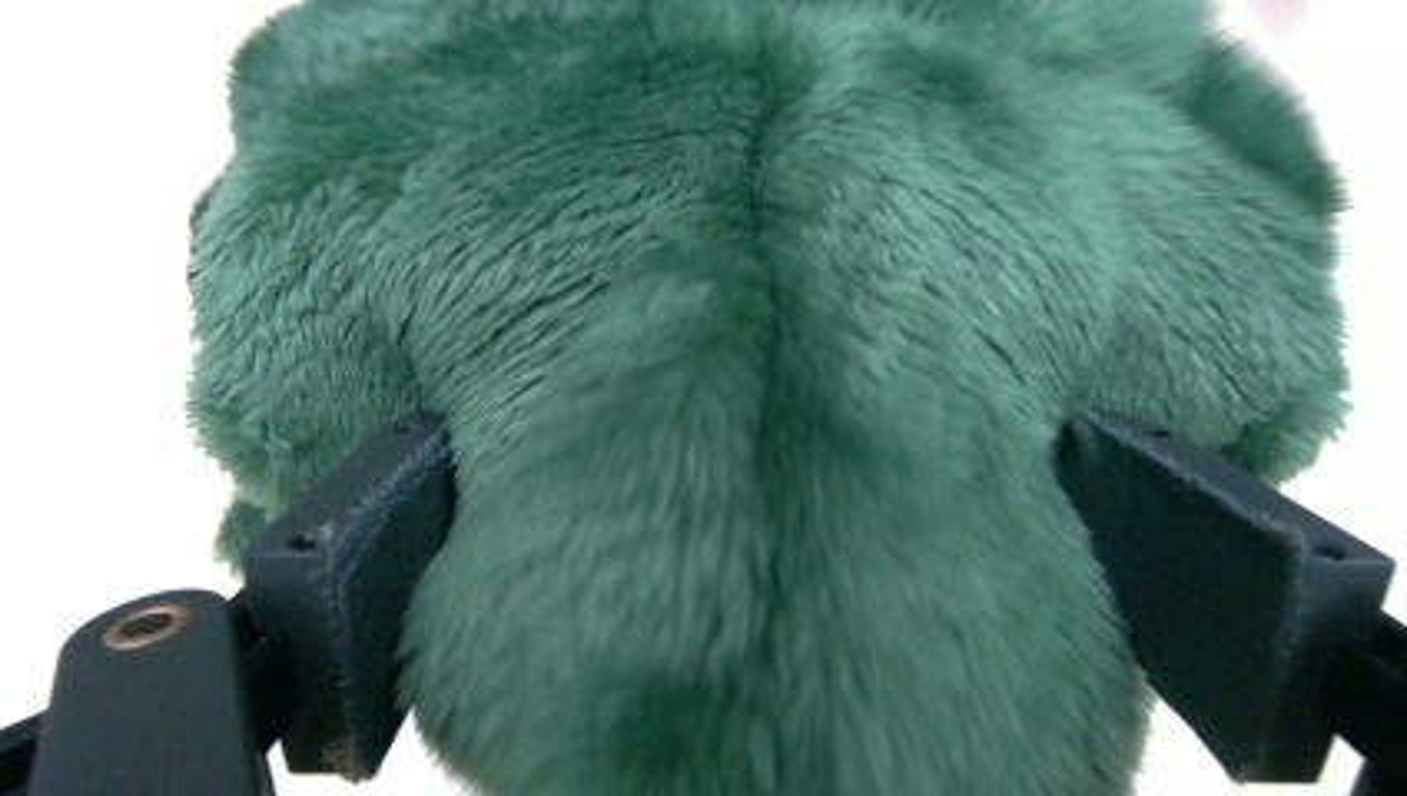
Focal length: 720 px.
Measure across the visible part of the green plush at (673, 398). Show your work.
Actual size ≈ 15.2 cm
Edge pixels: (190, 398), (1342, 398)
Apparent size = 1342 - 190 = 1152 px
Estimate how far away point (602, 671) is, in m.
0.069
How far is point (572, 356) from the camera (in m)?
0.082
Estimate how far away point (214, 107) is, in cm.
15.9
